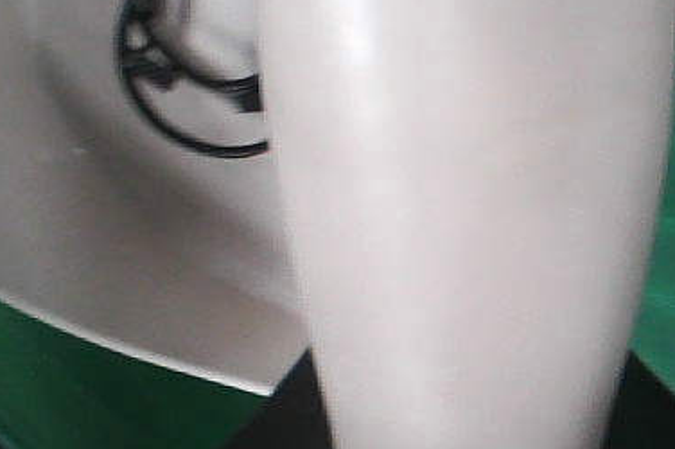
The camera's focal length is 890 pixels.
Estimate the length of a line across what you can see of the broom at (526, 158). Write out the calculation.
Actual span ≈ 3.7 cm
Edge pixels: (275, 158), (665, 158)
Span in the image = 665 - 275 = 390 px
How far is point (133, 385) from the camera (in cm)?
30.4
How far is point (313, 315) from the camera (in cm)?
8.8
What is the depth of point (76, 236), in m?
0.25
